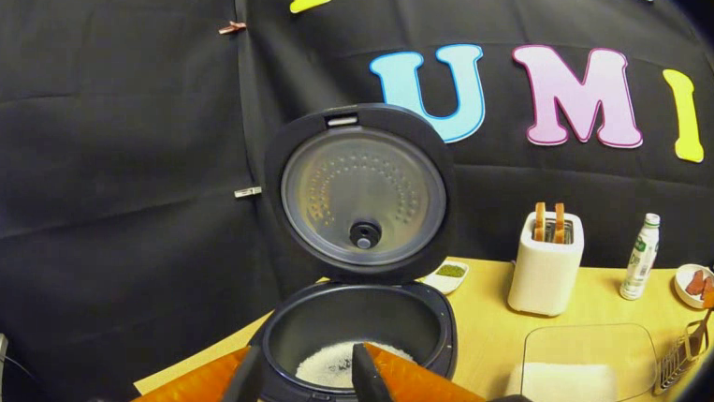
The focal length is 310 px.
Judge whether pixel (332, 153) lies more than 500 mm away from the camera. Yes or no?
No.
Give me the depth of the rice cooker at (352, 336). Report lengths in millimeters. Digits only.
428
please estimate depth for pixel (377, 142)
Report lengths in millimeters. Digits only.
324
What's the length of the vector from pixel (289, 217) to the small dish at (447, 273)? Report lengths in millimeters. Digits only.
462
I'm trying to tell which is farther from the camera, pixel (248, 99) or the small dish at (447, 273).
pixel (248, 99)
